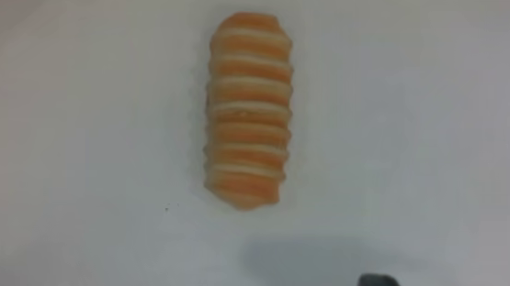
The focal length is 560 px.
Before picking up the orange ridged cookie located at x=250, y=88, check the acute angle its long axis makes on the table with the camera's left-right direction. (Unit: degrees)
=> 89 deg
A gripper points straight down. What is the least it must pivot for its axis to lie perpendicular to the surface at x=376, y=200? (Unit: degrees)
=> 0 deg
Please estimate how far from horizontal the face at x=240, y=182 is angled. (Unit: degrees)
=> 17 deg
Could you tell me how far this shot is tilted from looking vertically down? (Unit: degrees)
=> 13 deg
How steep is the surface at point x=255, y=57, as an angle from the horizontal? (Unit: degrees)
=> 11 deg
